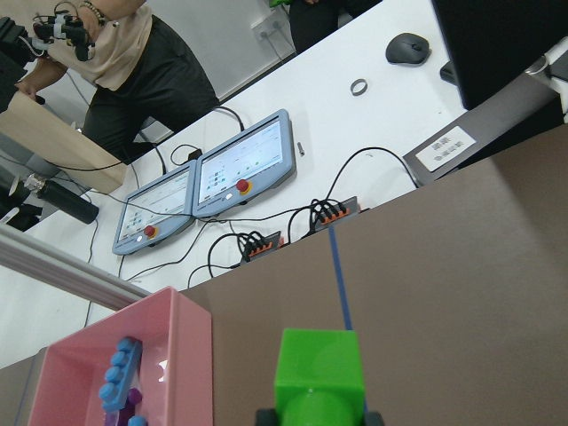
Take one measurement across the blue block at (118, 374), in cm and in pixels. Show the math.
Actual size ≈ 4.3 cm
Opposite edges: (107, 371), (131, 379)
Apparent size = √((131 − 107)² + (379 − 371)²) = 25 px
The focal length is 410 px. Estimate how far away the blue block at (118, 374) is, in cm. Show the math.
Distance from the camera = focal length × actual size / apparent size = 410 × 4.3 / 25 = 70.5 cm
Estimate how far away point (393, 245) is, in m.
0.579
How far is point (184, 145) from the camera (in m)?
1.286
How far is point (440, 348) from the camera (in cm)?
47.7
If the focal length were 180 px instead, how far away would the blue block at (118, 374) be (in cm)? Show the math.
Distance from the camera = focal length × actual size / apparent size = 180 × 4.3 / 25 = 31.0 cm
